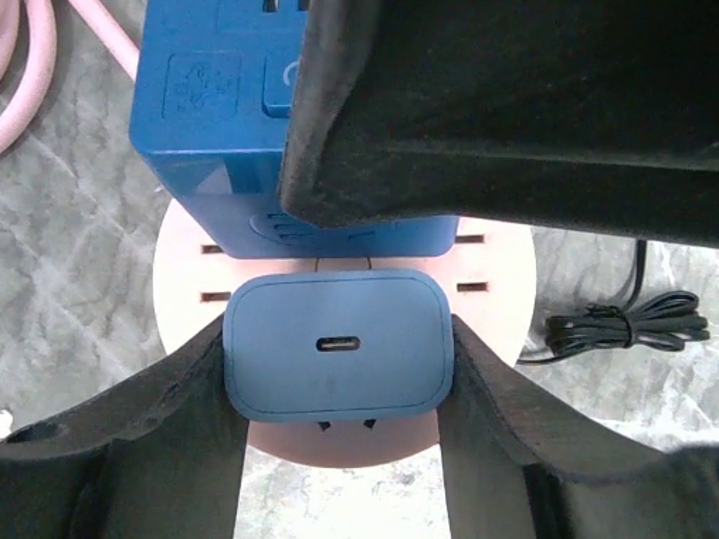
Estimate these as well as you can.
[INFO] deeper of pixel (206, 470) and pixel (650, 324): pixel (650, 324)
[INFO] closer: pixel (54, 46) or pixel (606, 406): pixel (54, 46)
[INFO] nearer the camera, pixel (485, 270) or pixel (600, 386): pixel (485, 270)
